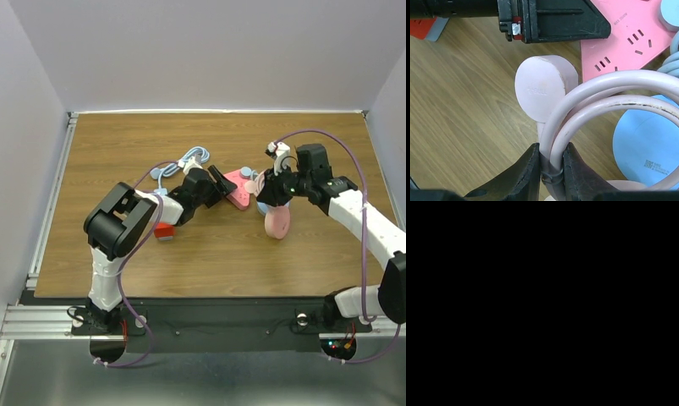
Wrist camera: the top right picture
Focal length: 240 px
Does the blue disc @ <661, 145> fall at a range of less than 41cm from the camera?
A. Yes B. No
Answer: A
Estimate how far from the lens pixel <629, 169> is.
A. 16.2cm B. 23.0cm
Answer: B
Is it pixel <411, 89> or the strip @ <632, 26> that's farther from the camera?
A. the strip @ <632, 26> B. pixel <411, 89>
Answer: B
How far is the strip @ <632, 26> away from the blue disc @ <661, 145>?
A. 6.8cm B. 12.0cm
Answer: B
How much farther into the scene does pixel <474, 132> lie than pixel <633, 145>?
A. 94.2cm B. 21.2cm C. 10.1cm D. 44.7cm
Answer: C
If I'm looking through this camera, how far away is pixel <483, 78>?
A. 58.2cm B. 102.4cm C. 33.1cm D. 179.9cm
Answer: C
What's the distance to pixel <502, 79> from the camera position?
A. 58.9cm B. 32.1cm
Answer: B
